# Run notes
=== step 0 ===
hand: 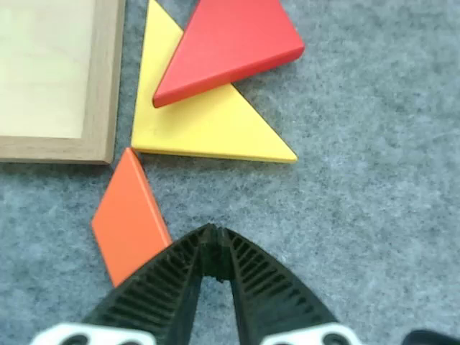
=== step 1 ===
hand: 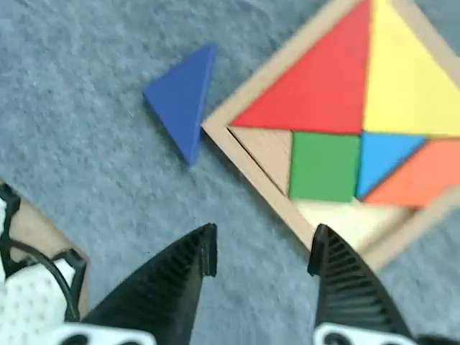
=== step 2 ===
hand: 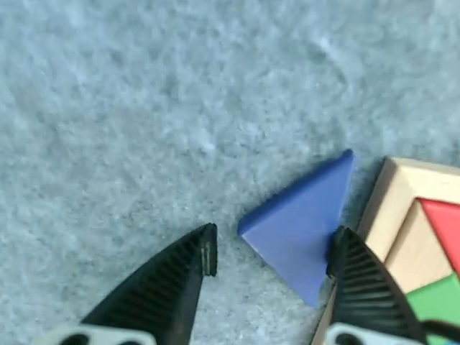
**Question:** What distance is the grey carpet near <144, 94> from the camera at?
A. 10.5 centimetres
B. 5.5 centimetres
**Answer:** A

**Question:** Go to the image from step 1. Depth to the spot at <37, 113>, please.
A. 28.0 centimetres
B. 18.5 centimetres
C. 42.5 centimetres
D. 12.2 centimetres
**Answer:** B

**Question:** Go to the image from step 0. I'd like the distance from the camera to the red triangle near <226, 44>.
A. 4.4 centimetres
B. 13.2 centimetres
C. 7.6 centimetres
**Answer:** B

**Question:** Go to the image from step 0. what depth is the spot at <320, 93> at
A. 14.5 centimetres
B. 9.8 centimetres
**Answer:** A

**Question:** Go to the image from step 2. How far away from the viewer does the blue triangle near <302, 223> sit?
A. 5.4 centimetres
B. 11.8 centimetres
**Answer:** B

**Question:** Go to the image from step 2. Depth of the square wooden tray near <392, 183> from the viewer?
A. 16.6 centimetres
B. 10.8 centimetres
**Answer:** B

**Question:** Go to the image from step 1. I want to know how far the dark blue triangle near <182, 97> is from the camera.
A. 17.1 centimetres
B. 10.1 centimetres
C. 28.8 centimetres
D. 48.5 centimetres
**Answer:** A

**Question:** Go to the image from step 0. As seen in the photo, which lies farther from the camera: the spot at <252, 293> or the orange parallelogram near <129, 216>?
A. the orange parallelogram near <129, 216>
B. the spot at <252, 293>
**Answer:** A

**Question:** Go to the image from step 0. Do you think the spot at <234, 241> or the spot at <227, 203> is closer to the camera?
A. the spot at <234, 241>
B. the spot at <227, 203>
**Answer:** A

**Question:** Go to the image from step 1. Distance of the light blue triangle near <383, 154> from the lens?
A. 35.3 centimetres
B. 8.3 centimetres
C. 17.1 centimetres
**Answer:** C

